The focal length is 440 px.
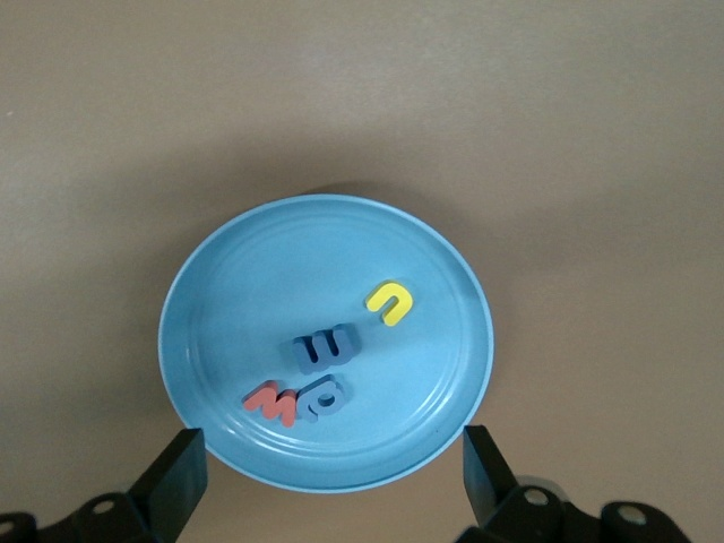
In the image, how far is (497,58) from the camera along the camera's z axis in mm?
234

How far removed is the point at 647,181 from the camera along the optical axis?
0.842 feet

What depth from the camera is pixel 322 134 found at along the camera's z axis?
24.2cm

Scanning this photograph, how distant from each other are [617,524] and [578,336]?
21.3cm

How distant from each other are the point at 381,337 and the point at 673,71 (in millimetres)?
223

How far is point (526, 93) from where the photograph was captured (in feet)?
0.79

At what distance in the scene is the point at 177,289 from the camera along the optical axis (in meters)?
0.24

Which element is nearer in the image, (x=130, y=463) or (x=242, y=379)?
(x=242, y=379)

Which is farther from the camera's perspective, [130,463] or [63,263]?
[130,463]

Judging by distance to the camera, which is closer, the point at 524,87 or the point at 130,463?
the point at 524,87

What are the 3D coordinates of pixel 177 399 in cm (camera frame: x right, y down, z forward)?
(-11.3, 7.6, 26.2)

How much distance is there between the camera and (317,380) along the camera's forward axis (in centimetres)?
28.5

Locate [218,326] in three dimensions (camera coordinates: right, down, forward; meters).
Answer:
(-0.089, 0.033, 0.268)

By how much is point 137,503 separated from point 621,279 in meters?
0.28

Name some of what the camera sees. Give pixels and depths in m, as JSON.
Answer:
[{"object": "yellow letter", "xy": [404, 300], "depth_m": 0.263}, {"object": "red letter", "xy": [269, 401], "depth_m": 0.282}]

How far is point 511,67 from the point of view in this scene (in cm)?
23.5

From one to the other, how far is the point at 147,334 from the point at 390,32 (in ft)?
0.75

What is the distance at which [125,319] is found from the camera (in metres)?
0.27
